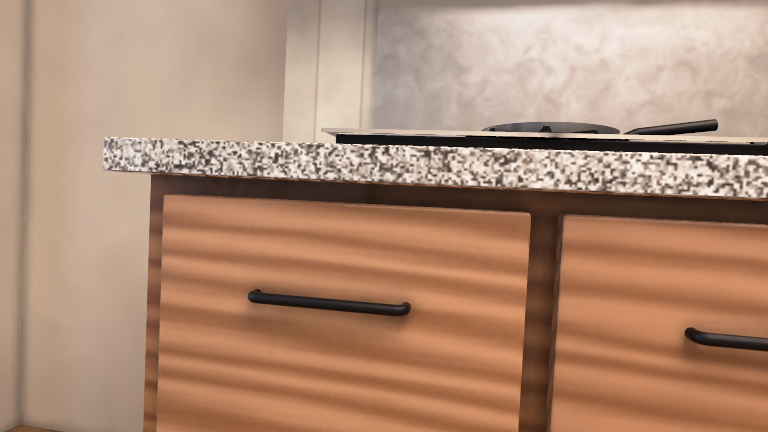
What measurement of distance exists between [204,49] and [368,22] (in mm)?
589

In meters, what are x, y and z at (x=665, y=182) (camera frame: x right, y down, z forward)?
(0.336, -0.040, 0.576)

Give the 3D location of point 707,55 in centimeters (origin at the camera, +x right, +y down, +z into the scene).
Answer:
(72.9, -36.1, 108.9)

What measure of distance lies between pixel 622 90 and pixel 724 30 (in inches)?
9.63

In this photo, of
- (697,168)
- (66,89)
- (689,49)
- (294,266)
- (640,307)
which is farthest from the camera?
(66,89)

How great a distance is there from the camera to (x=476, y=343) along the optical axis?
652 mm

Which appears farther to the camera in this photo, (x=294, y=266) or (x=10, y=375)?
(x=10, y=375)

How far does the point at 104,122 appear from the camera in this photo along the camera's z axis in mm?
1589

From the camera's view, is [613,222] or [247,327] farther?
[247,327]

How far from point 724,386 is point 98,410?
5.824 feet

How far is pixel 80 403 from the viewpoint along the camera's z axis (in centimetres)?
163.5

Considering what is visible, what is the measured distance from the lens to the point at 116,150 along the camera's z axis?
712 millimetres

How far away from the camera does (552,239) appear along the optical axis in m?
0.669

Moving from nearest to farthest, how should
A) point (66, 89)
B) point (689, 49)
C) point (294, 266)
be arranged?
point (294, 266), point (689, 49), point (66, 89)

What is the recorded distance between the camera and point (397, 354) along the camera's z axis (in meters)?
0.673

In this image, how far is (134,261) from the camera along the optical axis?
1.582 m

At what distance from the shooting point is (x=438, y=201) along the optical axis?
2.285 feet

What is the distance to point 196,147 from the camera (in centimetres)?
68.8

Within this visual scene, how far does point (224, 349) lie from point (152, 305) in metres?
0.162

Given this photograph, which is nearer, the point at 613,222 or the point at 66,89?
the point at 613,222

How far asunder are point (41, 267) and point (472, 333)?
5.343 ft

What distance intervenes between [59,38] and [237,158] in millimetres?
1380

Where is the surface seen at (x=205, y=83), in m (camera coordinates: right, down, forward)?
(-0.561, -0.416, 1.518)
